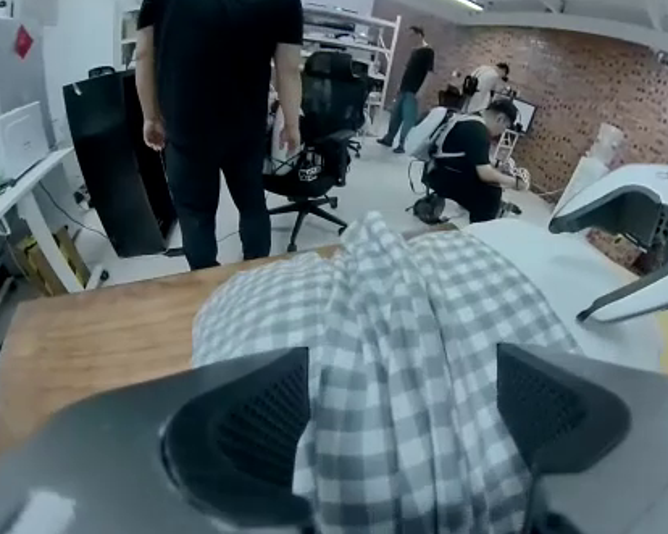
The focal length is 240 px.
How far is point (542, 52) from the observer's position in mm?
1678

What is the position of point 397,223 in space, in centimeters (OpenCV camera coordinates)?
(46.0, -31.9, 172.7)

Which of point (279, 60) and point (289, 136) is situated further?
point (289, 136)

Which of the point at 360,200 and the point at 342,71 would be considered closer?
the point at 342,71

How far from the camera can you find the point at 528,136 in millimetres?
2254

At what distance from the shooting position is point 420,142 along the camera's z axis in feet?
4.621

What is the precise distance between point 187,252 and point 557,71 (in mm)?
4124

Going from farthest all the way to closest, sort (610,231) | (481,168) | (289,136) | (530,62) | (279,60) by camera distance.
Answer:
(530,62) > (481,168) > (289,136) > (279,60) > (610,231)

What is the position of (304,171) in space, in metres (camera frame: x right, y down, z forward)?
(-0.173, -0.497, 1.261)

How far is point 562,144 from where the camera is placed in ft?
6.104

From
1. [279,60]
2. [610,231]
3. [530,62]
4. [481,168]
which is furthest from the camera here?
[530,62]

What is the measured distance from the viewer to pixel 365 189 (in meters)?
2.072

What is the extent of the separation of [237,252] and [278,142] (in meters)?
0.659

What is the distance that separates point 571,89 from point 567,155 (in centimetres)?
89.0

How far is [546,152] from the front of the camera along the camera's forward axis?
2.079 metres

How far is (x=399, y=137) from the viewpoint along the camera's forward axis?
9.803ft

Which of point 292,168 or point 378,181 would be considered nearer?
point 292,168

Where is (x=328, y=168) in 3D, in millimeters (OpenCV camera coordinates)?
(-49, -558, 1346)

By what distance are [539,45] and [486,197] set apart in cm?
302.9

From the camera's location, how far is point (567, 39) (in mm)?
1314

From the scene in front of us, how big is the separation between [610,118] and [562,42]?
130.3 cm

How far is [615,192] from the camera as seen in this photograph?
0.099 m

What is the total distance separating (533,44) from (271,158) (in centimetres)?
386.0
